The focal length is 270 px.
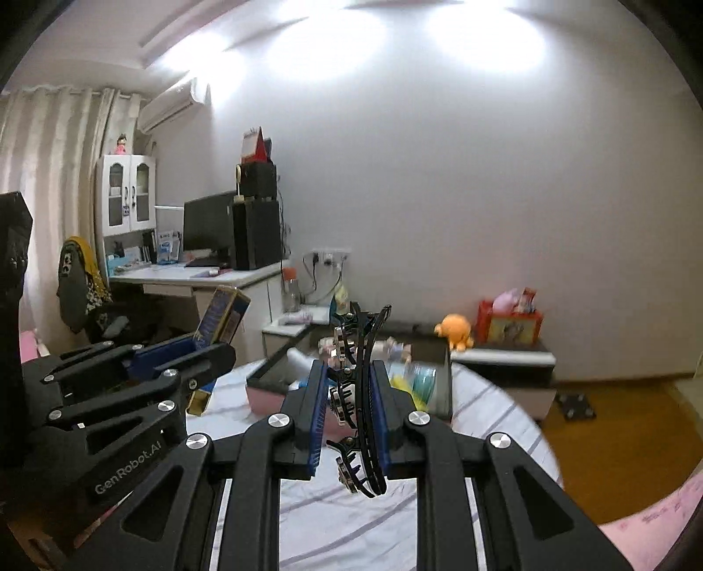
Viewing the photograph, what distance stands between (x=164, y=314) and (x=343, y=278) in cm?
175.0

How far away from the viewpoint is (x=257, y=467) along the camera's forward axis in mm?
55

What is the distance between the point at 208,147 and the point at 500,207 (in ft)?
6.436

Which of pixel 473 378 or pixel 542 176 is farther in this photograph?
pixel 542 176

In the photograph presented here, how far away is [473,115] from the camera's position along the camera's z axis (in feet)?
3.500

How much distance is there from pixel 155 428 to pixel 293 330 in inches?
49.45

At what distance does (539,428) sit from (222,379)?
145.7 centimetres

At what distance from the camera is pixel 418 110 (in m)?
1.146

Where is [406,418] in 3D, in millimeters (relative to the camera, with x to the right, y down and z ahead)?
(18, 35, 75)

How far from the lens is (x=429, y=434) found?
0.067 meters

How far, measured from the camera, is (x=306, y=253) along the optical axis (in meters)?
1.566

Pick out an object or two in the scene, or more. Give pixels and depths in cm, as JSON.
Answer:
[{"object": "black hair clip", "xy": [358, 395], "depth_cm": 10.1}, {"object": "dark tray", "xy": [440, 391], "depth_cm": 36.9}]

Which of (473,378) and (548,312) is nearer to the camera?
(473,378)

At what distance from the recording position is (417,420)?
0.073 meters

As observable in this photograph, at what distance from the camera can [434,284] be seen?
4.590 feet

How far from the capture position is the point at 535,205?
1108mm

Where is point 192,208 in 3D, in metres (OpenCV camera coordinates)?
(-1.044, -0.633, 1.561)

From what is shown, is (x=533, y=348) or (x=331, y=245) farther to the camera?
(x=331, y=245)
